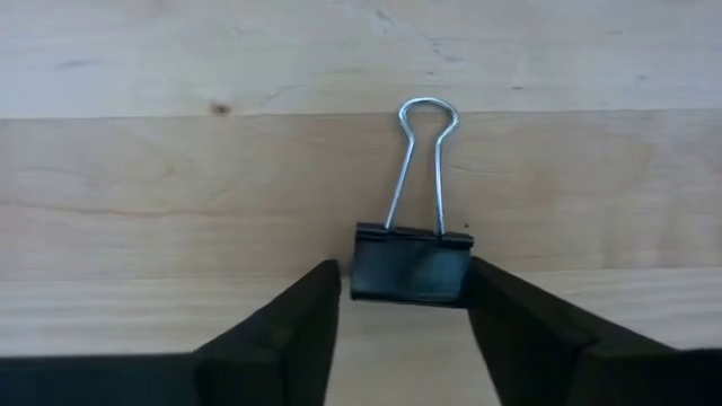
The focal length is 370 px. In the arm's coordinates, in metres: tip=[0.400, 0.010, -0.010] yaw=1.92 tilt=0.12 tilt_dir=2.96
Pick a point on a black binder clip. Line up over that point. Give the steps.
Black binder clip: pixel (410, 262)
Going straight down, the gripper lands at: (397, 270)
Gap right in the image ≈ 0.002 m
Gap up in the image ≈ 0.008 m
Image right, in the arm's axes = (cos(yaw), sin(yaw)) = (cos(1.92), sin(1.92)) = (-0.342, 0.940)
Image up, in the arm's axes = (-sin(yaw), cos(yaw)) = (-0.940, -0.342)
Move = gap right × image right + gap up × image up = 0.002 × (-0.342, 0.940) + 0.008 × (-0.940, -0.342) = (-0.008, -0.001) m
Target = tip + move = (0.400, 0.010) + (-0.008, -0.001) = (0.392, 0.009) m
Distance to move = √((-0.008)² + (-0.001)²) = 0.008 m
Lined up before the move (within 0.02 m)? 0.008 < 0.02, so yes
